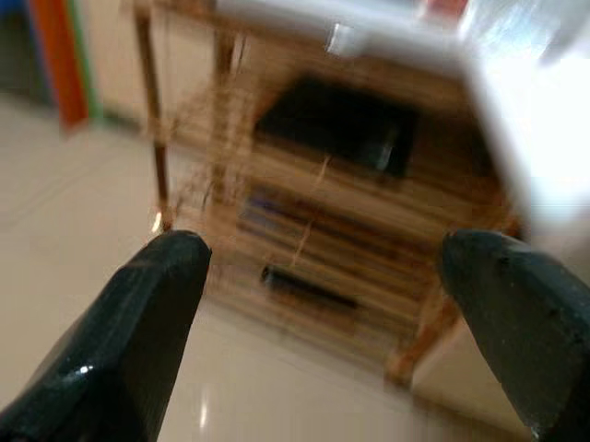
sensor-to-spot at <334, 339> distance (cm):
93
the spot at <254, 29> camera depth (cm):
55
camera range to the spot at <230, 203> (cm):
89
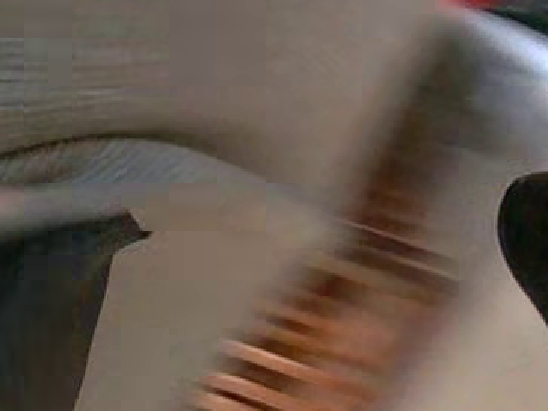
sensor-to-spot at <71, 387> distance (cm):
8
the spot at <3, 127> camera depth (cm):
8
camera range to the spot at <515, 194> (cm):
10
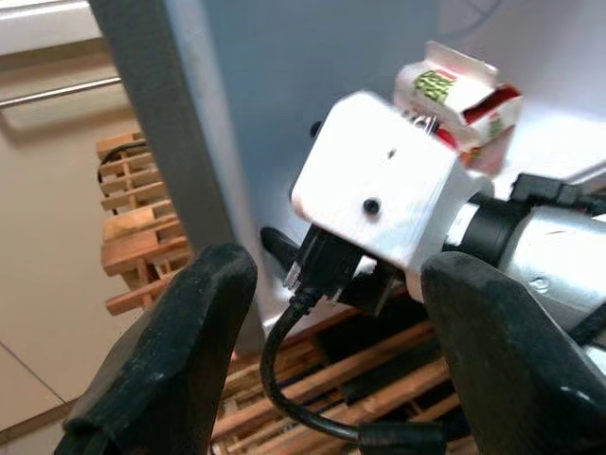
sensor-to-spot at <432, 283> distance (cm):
10
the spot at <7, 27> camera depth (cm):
41
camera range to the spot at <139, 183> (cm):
46
